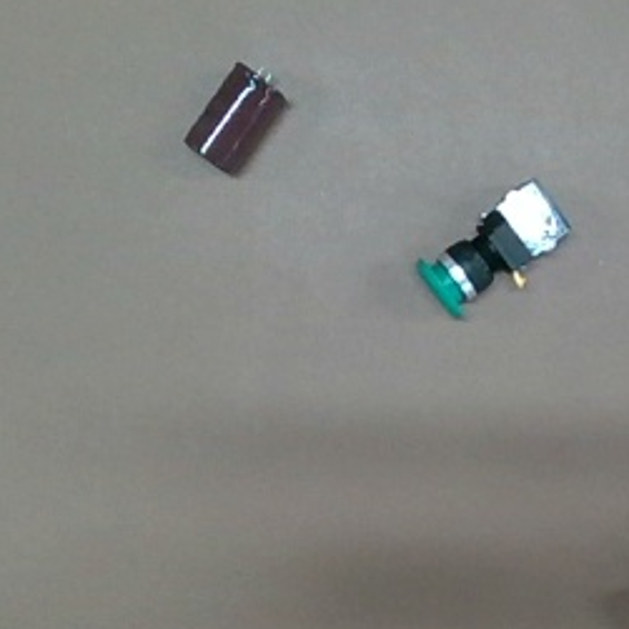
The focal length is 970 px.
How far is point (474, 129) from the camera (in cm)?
52.4
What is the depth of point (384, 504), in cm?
55.3
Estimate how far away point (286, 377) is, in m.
0.543
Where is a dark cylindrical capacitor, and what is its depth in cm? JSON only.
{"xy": [241, 114], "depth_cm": 50.0}
